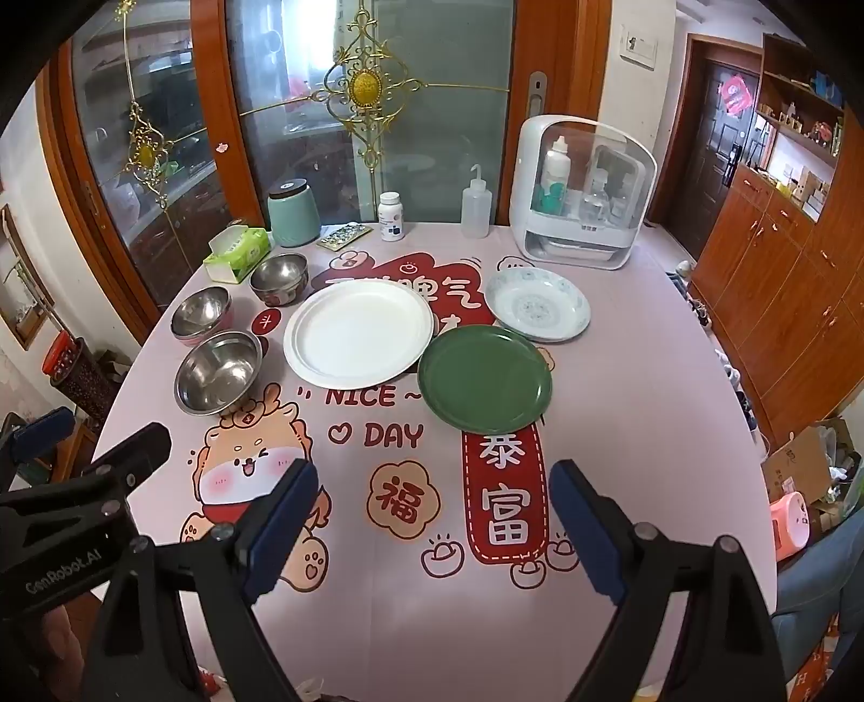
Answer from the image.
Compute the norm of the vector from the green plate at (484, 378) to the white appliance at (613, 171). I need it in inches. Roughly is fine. 19in
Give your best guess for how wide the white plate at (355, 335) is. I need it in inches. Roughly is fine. 9in
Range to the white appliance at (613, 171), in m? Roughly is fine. 0.47m
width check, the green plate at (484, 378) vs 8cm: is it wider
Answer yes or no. yes
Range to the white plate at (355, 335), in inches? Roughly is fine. 19in
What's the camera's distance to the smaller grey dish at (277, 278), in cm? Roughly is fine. 53cm
